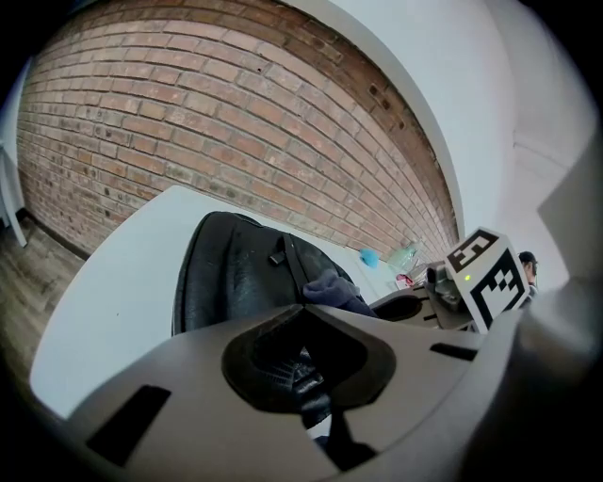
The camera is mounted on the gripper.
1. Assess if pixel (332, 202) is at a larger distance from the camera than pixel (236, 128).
Yes.
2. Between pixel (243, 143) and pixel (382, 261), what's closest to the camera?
Pixel (243, 143).
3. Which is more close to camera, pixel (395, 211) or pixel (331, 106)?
Pixel (331, 106).
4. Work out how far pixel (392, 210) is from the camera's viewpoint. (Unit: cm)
About 68.0cm.
